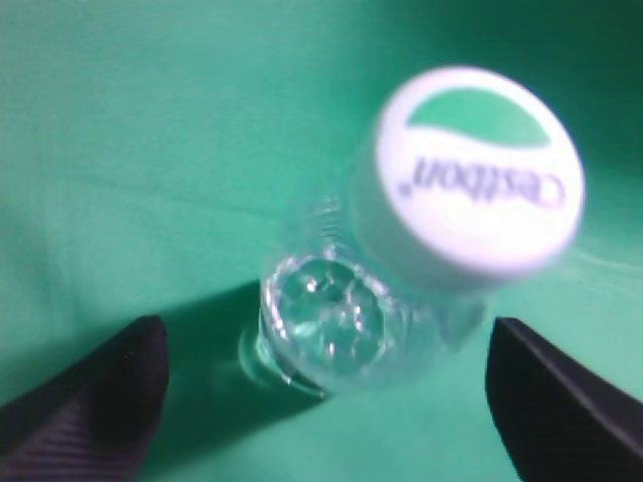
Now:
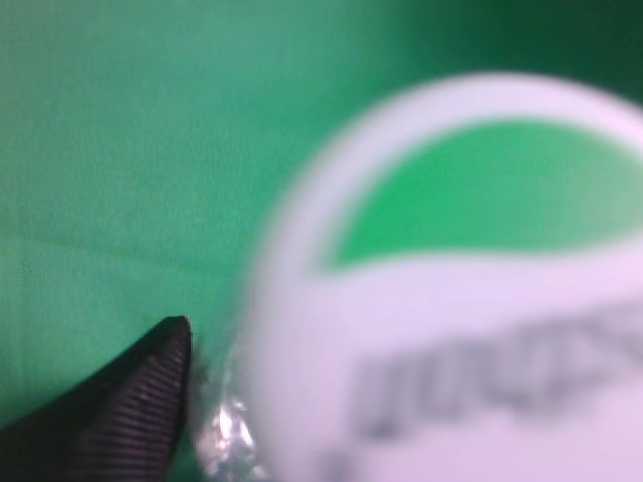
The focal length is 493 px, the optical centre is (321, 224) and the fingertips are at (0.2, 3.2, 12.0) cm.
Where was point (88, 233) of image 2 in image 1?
[119, 175]
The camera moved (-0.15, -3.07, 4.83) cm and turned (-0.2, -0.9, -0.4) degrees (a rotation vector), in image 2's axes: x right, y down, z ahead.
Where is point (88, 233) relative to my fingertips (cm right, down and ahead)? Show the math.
Match in image 1: (119, 175)
Lens distortion: small
With the camera's turn undone = (119, 175) rotated by (0.2, 0.9, 0.4) degrees = (128, 172)
Parallax in y = 172 - 233 = -61 px
Pixels from centre = 172 - 224 = -52 px
Depth = (focal length · move down - pixels from centre · move ahead) / parallax = (493 · (-3.07) - (-52) · 4.83) / (-61) = (-1513.51 - (-251.16)) / (-61) = -1262.35 / (-61) = 20.7 cm
Right of the camera = (x - centre x) · depth / focal length = (88 - 321) · 20.7 / 493 = -9.8 cm
Down from the camera = (y - centre y) · depth / focal length = (233 - 224) · 20.7 / 493 = 0.4 cm
From the fingertips = (right, down, depth) - fingertips = (-9.8, 0.4, 20.7) - (0.2, 3.2, 12.0) = (-10.0, -2.8, 8.7) cm
Would the fingertips close on that exact spot? no
